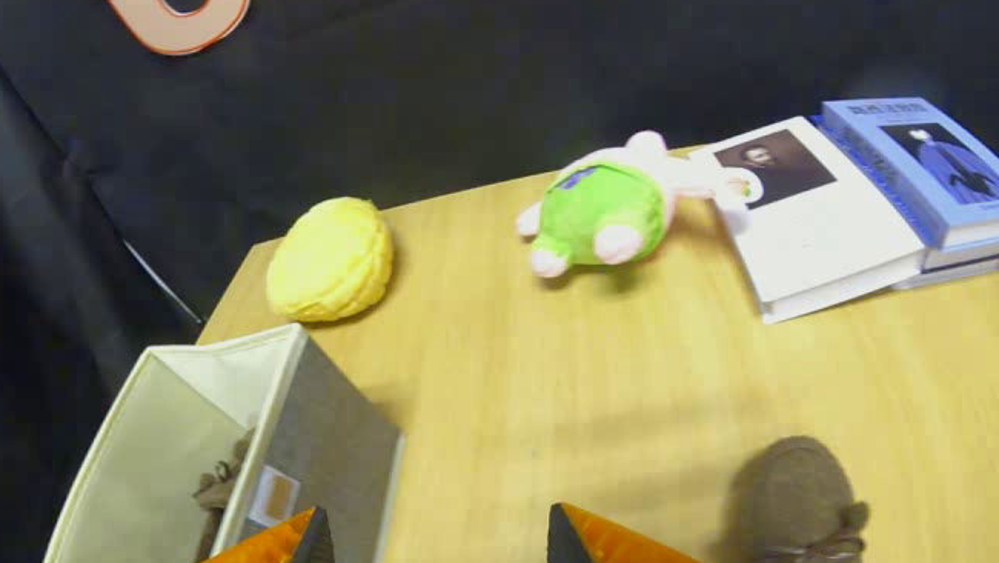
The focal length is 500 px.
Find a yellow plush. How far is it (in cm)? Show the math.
Pixel: (328, 259)
Endpoints: (265, 278), (394, 245)
Apparent size = √((394 - 265)² + (278 - 245)²) = 133 px
Physical size ≈ 15.6 cm
Distance from the camera = focal length × physical size / apparent size = 500 × 15.6 / 133 = 58.6 cm
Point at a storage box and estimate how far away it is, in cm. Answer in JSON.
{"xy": [251, 476], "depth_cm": 24.4}
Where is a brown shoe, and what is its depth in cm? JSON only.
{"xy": [799, 511], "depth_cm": 20.2}
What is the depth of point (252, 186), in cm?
83.1
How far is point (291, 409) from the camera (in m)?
0.293
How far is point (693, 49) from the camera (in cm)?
52.7
